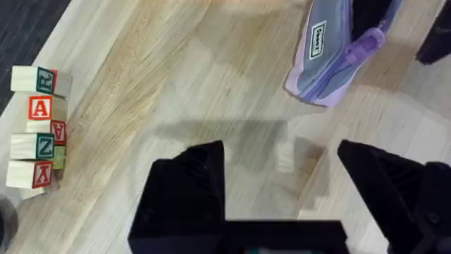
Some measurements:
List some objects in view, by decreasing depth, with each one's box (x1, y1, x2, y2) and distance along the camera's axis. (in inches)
wooden letter block: [51, 145, 66, 170], 13.2 in
wooden letter block: [26, 120, 66, 145], 13.1 in
wooden letter block: [28, 95, 67, 121], 12.7 in
wooden letter block: [11, 66, 71, 97], 11.7 in
wooden letter block: [11, 133, 54, 159], 11.4 in
wooden letter block: [6, 161, 52, 189], 11.3 in
purple gray pencil case: [285, 0, 402, 107], 10.2 in

